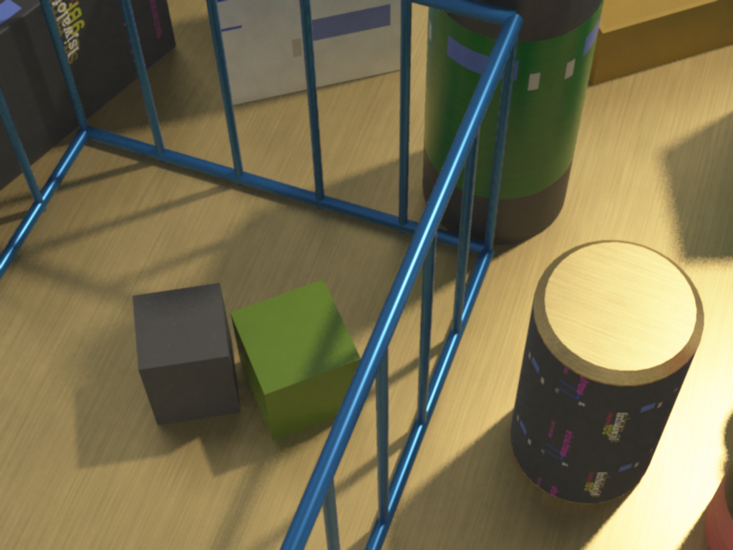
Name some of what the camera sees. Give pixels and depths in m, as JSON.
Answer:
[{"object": "block", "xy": [186, 354], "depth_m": 0.560}, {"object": "can", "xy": [603, 368], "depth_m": 0.478}]

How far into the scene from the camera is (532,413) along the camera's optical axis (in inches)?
21.09

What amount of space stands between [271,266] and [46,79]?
15.2 cm

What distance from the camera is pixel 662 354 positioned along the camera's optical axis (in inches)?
18.90

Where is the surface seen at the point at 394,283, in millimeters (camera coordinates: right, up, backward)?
(10, -3, -440)

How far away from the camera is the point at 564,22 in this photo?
0.525 m

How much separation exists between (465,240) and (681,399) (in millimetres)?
141

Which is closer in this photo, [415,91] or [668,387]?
[668,387]

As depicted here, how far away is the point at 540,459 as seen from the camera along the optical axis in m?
0.556

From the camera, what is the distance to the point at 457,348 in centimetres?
61.7

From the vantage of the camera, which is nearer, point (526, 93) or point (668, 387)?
point (668, 387)

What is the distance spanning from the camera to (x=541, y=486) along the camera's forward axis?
1.887 ft

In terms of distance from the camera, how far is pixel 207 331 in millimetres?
567

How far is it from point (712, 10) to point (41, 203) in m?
0.375

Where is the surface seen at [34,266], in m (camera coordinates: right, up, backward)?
(-0.170, 0.005, -0.653)

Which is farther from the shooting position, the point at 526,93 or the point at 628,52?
the point at 628,52

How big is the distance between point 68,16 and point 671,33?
0.323m

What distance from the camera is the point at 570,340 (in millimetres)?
484
